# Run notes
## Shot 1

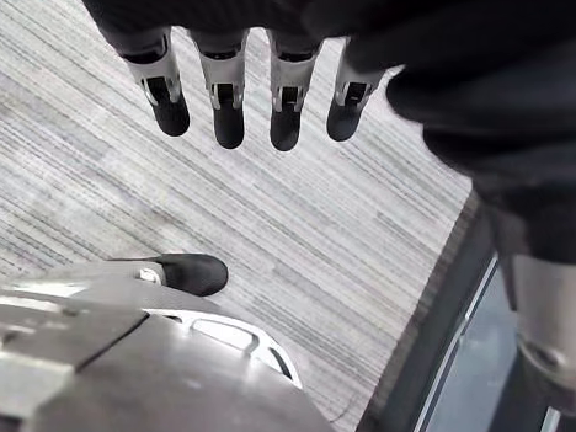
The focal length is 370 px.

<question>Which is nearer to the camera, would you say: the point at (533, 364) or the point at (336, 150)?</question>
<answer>the point at (533, 364)</answer>
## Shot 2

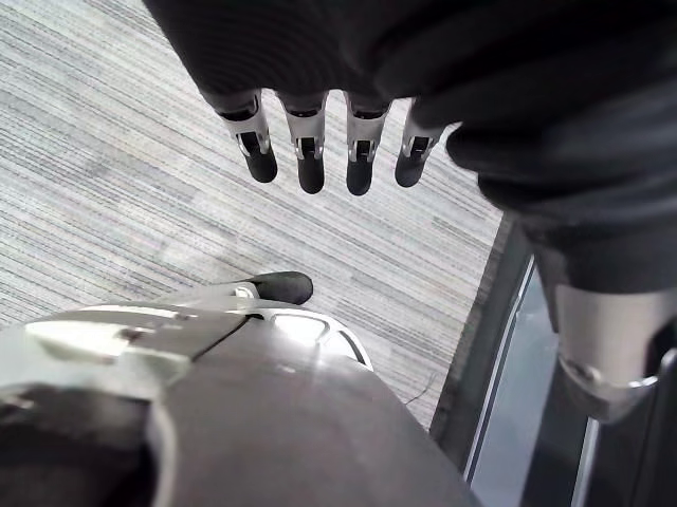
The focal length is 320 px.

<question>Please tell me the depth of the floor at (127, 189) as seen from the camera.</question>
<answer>0.547 metres</answer>
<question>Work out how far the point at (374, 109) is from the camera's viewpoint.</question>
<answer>0.120 metres</answer>
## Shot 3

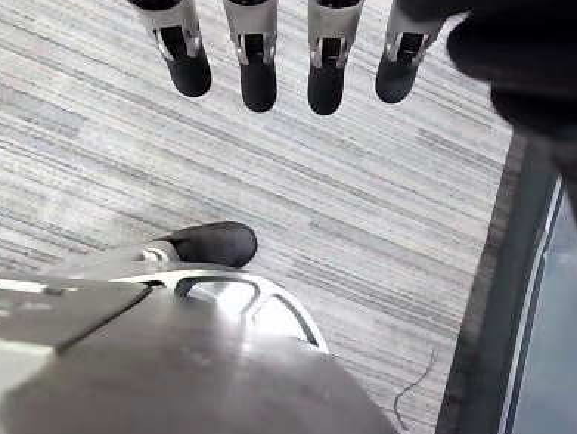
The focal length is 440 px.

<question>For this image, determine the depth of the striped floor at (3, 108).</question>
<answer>0.568 metres</answer>
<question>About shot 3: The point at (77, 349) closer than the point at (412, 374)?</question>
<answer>yes</answer>
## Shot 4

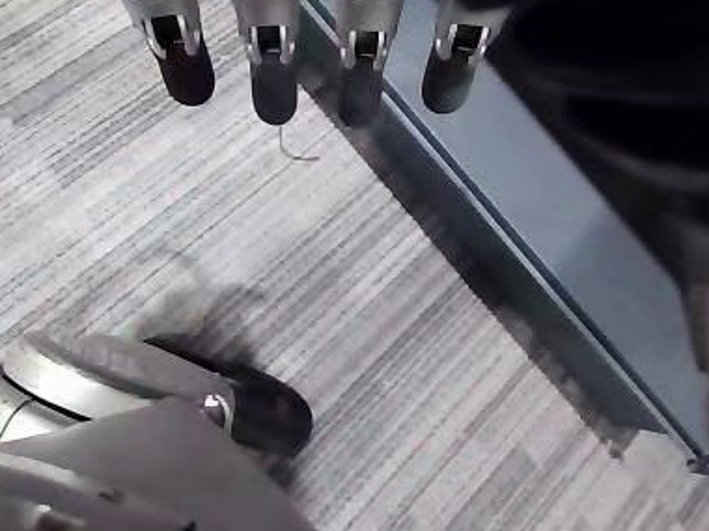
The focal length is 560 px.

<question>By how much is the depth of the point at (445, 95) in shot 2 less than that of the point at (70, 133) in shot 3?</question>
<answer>0.514 metres</answer>
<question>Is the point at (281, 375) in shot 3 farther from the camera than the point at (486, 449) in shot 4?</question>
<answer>no</answer>
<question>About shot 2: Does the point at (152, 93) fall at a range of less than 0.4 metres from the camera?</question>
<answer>no</answer>
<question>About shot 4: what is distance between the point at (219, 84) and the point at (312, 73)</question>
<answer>0.103 metres</answer>
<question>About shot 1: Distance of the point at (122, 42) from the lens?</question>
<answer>0.101 metres</answer>
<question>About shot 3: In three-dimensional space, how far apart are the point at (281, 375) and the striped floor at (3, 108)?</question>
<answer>0.578 metres</answer>
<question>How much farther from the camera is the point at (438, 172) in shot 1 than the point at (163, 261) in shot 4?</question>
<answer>0.191 metres</answer>
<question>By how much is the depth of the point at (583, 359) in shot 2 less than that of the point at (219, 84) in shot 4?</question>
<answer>0.508 metres</answer>
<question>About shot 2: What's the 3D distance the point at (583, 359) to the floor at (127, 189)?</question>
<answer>0.654 metres</answer>
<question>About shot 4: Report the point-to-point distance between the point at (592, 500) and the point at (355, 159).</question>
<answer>0.450 metres</answer>
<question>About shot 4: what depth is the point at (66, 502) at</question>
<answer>0.134 metres</answer>
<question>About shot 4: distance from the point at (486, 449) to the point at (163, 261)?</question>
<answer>0.385 metres</answer>
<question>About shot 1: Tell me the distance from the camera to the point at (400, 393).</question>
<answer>0.588 metres</answer>
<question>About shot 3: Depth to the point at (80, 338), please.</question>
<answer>0.149 metres</answer>
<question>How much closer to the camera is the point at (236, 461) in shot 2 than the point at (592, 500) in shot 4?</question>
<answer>0.545 metres</answer>
